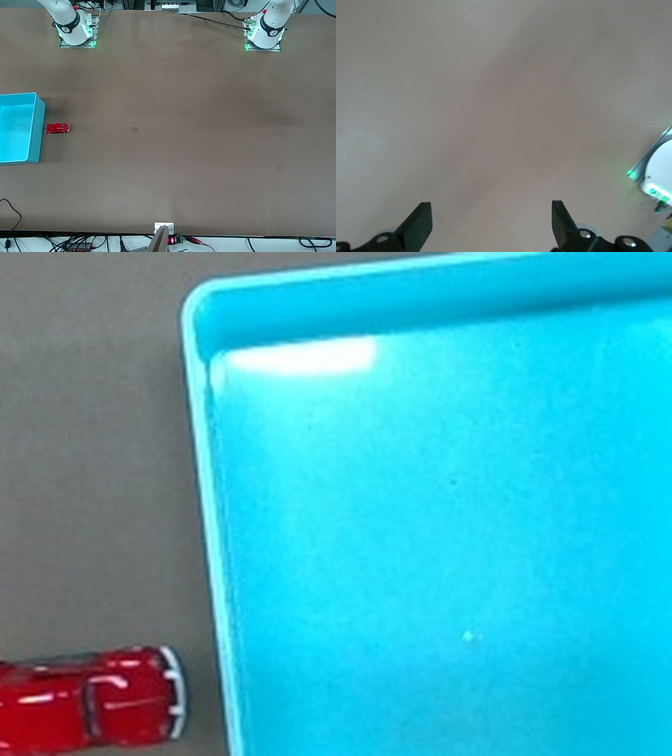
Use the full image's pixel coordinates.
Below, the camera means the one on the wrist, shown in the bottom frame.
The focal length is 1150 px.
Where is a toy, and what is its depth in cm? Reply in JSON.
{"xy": [60, 701], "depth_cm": 50.5}
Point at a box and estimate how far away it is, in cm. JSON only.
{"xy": [469, 638], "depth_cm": 53.7}
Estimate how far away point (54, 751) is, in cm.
51.0
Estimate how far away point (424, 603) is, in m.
0.535
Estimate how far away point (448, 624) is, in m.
0.537
